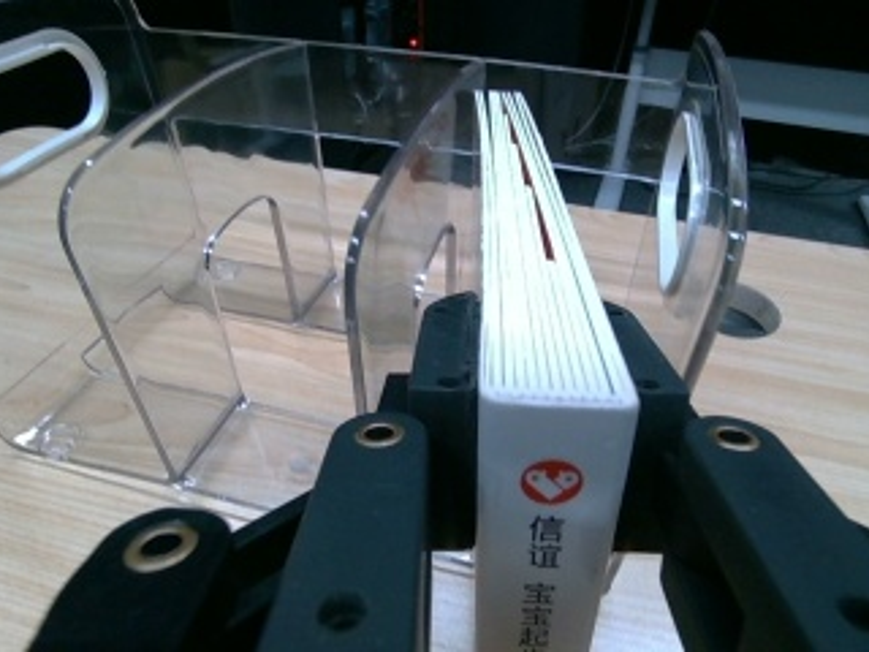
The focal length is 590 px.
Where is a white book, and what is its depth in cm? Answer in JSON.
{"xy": [552, 327], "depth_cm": 8.3}
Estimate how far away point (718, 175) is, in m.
0.129
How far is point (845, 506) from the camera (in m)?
0.226
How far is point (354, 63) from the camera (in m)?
0.240
